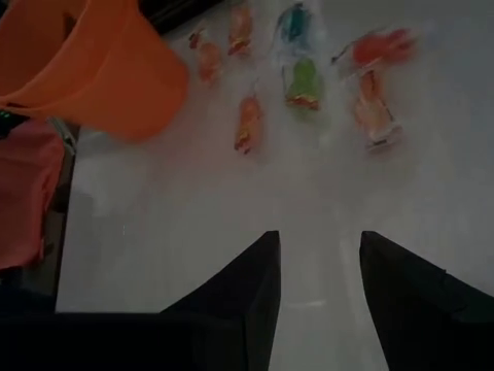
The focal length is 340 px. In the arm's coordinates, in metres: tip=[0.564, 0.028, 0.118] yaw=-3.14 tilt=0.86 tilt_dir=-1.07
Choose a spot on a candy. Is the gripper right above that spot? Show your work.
Candy: at (303, 83)
Where the gripper would land: (400, 278)
Error right in the picture: about -0.058 m
Error up in the picture: about 0.155 m
Picture right, in the arm's axes = (cos(yaw), sin(yaw)) = (cos(-3.14), sin(-3.14)) = (-1.000, -0.002)
Picture up, in the arm's axes = (-sin(yaw), cos(yaw)) = (0.002, -1.000)
Move = error right * picture right + error up * picture up = -0.058 * (-1.000, -0.002) + 0.155 * (0.002, -1.000) = (0.058, -0.155) m
New position = tip + move = (0.564, 0.028) + (0.058, -0.155) = (0.622, -0.127) m
Distance to move = sqrt(0.058^2 + (-0.155)^2) = 0.165 m
Lined up (within 0.02 m)? 0.165 >= 0.02, so no
